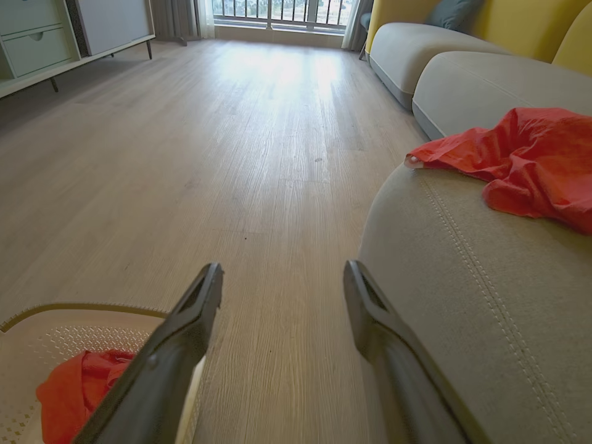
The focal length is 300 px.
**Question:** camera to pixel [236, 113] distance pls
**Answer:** approximately 1534mm

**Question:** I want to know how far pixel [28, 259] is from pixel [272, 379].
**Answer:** approximately 645mm

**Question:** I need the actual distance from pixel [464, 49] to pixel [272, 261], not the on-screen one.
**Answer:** approximately 1485mm

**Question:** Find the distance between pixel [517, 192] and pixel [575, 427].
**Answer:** approximately 210mm

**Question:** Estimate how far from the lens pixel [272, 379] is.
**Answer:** approximately 528mm

